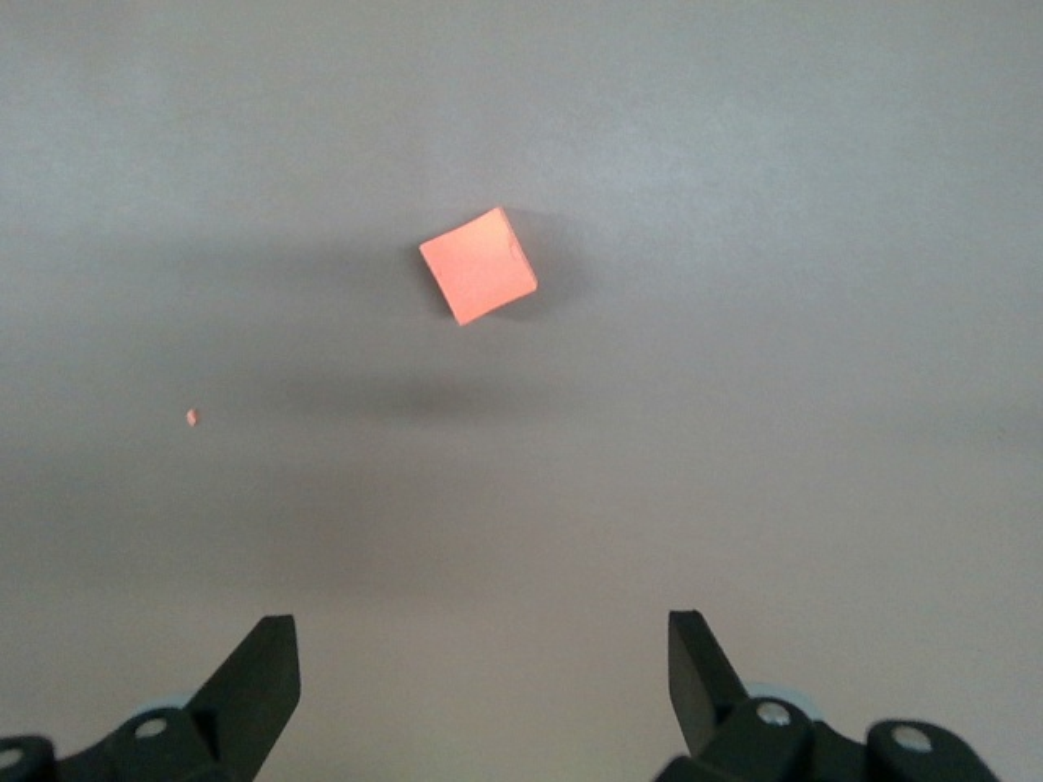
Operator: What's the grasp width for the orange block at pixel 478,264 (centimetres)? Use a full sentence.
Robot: The orange block at pixel 478,264 has a width of 6.7 centimetres.
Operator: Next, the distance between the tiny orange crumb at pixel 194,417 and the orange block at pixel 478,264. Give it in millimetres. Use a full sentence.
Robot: Going straight from the tiny orange crumb at pixel 194,417 to the orange block at pixel 478,264 covers 294 millimetres.
